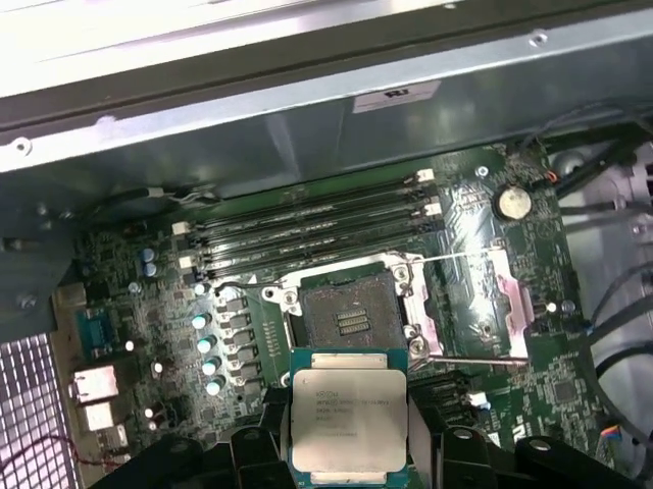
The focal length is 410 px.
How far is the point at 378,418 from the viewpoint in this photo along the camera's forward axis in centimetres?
15.3

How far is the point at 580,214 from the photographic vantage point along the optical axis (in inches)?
10.69

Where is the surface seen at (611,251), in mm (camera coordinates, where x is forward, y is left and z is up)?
(270, -193, 0)

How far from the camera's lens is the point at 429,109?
16.9 cm

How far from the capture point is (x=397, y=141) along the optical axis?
0.21 m

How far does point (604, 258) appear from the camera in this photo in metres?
0.27

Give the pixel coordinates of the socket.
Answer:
(347,317)

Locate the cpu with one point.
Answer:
(349, 420)

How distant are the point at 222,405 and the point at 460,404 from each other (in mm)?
148

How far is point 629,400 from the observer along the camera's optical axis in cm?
26.9

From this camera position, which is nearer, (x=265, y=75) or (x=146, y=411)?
(x=265, y=75)

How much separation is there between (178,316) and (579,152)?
0.944 ft

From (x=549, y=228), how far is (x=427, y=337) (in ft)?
0.35

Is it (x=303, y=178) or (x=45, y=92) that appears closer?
(x=45, y=92)

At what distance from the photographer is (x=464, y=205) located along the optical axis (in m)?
0.26

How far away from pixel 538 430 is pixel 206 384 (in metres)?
0.21

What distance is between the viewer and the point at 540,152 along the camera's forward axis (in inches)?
10.10

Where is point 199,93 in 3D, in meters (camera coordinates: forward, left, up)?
(0.105, 0.033, 0.041)

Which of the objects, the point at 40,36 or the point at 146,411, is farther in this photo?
the point at 40,36
